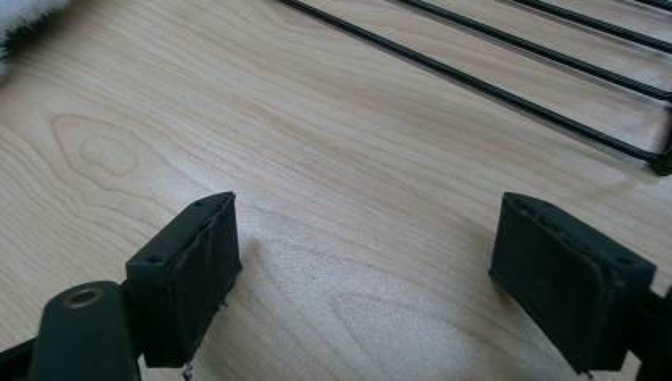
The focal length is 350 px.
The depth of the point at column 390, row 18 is 15.8 centimeters.
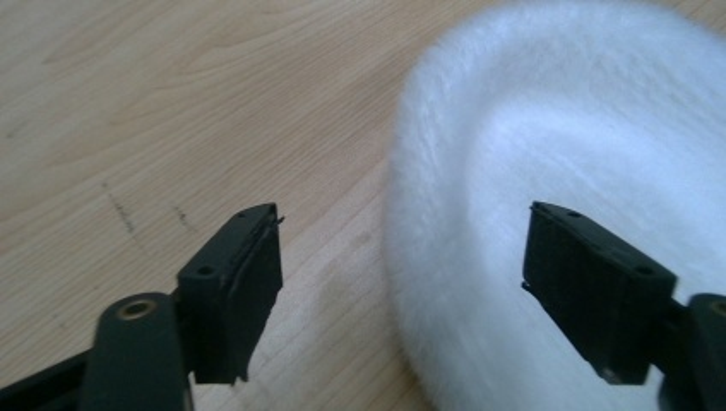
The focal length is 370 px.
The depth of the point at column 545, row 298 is 9.1 centimeters.
